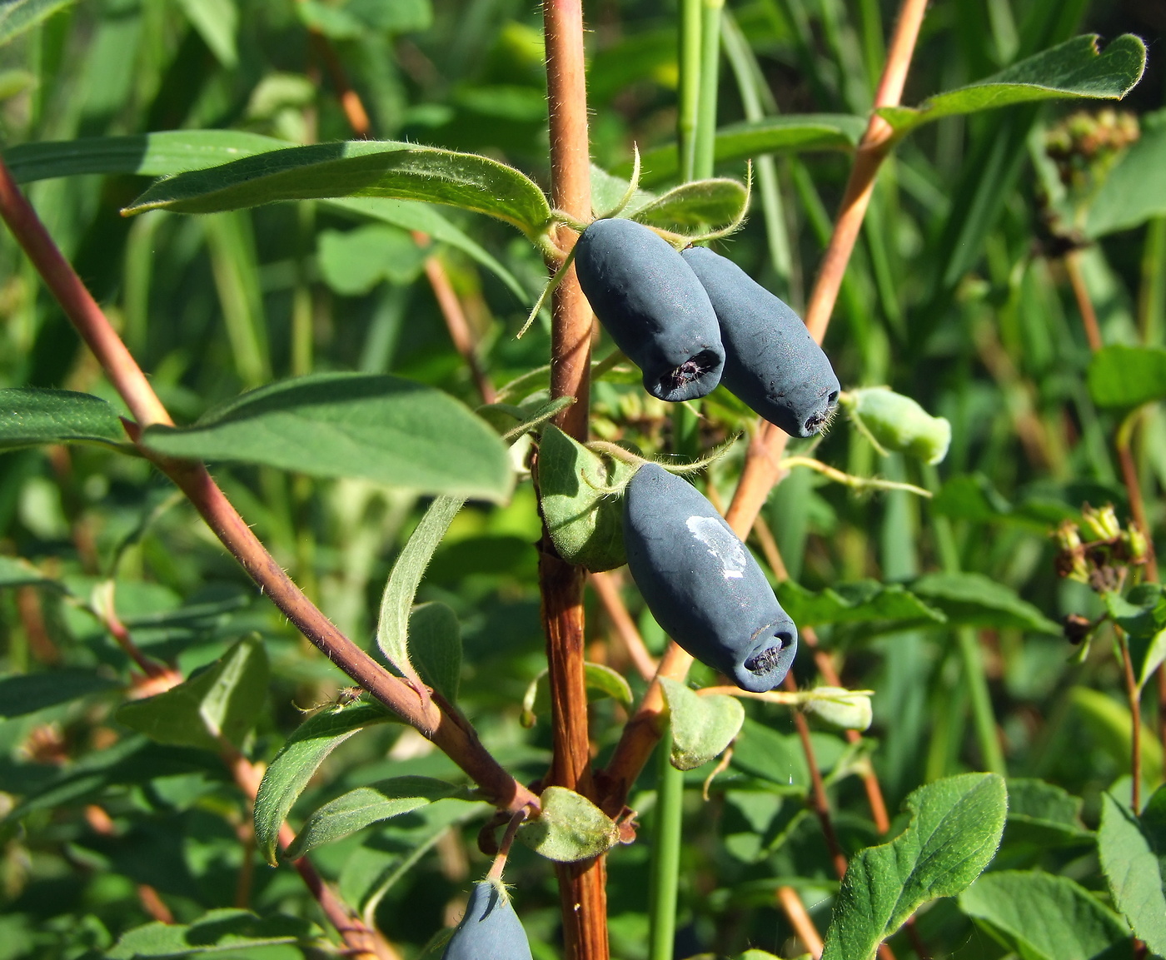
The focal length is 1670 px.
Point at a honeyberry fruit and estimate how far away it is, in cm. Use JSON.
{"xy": [703, 583], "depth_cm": 12.6}
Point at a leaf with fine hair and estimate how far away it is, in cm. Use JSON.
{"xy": [357, 181], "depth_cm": 12.8}
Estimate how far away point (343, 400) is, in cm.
11.4
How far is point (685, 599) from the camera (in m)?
0.126
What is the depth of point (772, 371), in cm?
13.4
